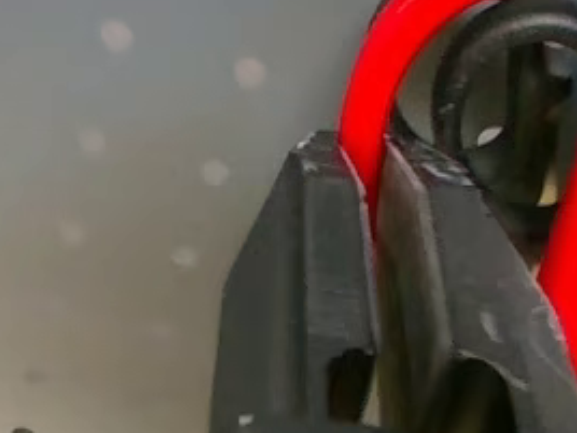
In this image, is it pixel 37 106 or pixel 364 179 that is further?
pixel 37 106

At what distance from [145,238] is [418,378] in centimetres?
10.5

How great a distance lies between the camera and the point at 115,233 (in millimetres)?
180

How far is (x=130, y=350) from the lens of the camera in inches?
8.02

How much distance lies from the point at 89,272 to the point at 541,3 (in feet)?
0.383

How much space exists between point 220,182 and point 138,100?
0.080ft

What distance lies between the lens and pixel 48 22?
0.484 feet

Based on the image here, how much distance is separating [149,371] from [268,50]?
9.3 centimetres

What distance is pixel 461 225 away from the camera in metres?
0.098

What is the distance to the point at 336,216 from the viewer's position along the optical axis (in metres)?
0.101

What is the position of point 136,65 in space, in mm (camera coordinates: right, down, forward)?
(-28, -28, 153)

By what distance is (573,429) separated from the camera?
7.3 centimetres

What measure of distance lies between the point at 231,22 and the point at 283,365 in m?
0.084

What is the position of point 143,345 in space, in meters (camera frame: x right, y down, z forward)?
(-0.034, 0.030, 0.203)

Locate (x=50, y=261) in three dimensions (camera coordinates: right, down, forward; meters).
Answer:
(-0.051, 0.009, 0.185)

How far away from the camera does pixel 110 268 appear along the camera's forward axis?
18.7 centimetres

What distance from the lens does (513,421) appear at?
0.243 feet

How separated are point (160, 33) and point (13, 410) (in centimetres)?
11.5

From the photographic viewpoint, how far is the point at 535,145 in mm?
123
